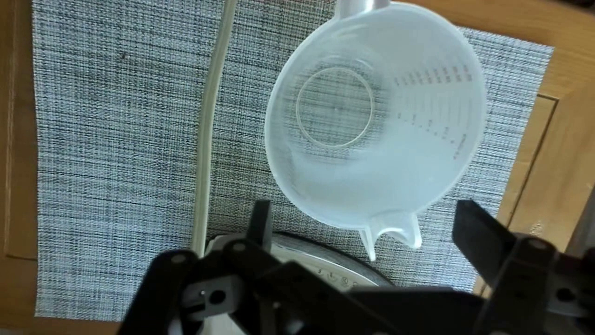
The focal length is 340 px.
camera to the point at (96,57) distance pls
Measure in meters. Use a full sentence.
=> Looking through the camera, the point at (96,57) is about 0.278 m away.
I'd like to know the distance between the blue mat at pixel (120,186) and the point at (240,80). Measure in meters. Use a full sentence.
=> The vector from the blue mat at pixel (120,186) to the point at (240,80) has a length of 0.144 m.
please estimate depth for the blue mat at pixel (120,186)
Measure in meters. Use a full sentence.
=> Judging by eye, the blue mat at pixel (120,186) is 0.307 m from the camera.
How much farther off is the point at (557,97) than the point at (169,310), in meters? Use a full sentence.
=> Subtracting the depth of the point at (169,310) from that of the point at (557,97) gives 0.240 m.
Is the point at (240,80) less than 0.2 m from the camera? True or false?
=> false
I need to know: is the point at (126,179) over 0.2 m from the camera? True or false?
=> true
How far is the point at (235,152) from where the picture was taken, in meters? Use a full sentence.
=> Along the camera's viewing axis, the point at (235,152) is 0.310 m out.
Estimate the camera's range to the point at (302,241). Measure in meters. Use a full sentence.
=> Looking through the camera, the point at (302,241) is about 0.339 m away.
